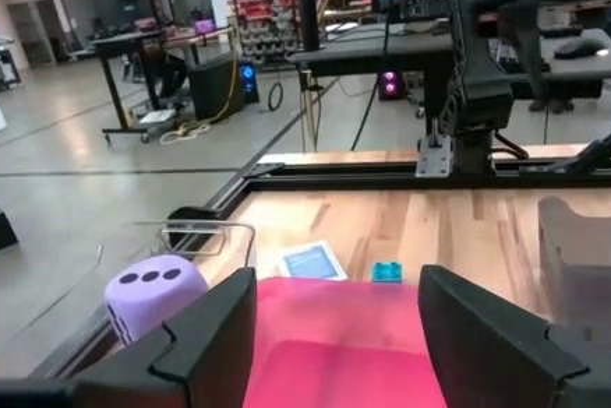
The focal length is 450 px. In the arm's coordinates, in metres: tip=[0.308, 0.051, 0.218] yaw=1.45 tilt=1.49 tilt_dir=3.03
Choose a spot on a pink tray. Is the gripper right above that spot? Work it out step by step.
Pink tray: pixel (343, 394)
Going straight down, the gripper lands: below the image
Offset right in the image ≈ -0.010 m
Offset up in the image ≈ 0.181 m
Image right, in the arm's axes = (cos(yaw), sin(yaw)) = (cos(1.45), sin(1.45)) = (0.121, 0.993)
Image up, in the arm's axes = (-sin(yaw), cos(yaw)) = (-0.993, 0.121)
Move = offset right × image right + offset up × image up = -0.010 × (0.121, 0.993) + 0.181 × (-0.993, 0.121) = (-0.181, 0.012) m
New position = tip + move = (0.308, 0.051) + (-0.181, 0.012) = (0.127, 0.063) m
Length of the move = √((-0.181)² + 0.012²) = 0.181 m
Lined up (within 0.02 m)? 0.181 ≥ 0.02, so no
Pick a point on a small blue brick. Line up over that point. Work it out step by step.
Small blue brick: pixel (387, 270)
Going straight down, the gripper lands: below the image
Offset right in the image ≈ 0.052 m
Offset up in the image ≈ 0.321 m
Image right, in the arm's axes = (cos(yaw), sin(yaw)) = (cos(1.45), sin(1.45)) = (0.121, 0.993)
Image up, in the arm's axes = (-sin(yaw), cos(yaw)) = (-0.993, 0.121)
Move = offset right × image right + offset up × image up = 0.052 × (0.121, 0.993) + 0.321 × (-0.993, 0.121) = (-0.312, 0.090) m
New position = tip + move = (0.308, 0.051) + (-0.312, 0.090) = (-0.004, 0.141) m
Length of the move = √((-0.312)² + 0.090²) = 0.325 m
Lined up before the move (within 0.02 m)? 0.325 ≥ 0.02, so no
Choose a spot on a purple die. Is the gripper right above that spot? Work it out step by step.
Purple die: pixel (151, 291)
Going straight down, the gripper lands: below the image
Offset right in the image ≈ -0.167 m
Offset up in the image ≈ 0.242 m
Image right, in the arm's axes = (cos(yaw), sin(yaw)) = (cos(1.45), sin(1.45)) = (0.121, 0.993)
Image up, in the arm's axes = (-sin(yaw), cos(yaw)) = (-0.993, 0.121)
Move = offset right × image right + offset up × image up = -0.167 × (0.121, 0.993) + 0.242 × (-0.993, 0.121) = (-0.261, -0.137) m
New position = tip + move = (0.308, 0.051) + (-0.261, -0.137) = (0.047, -0.086) m
Length of the move = √((-0.261)² + (-0.137)²) = 0.295 m
Lined up (within 0.02 m)? 0.295 ≥ 0.02, so no
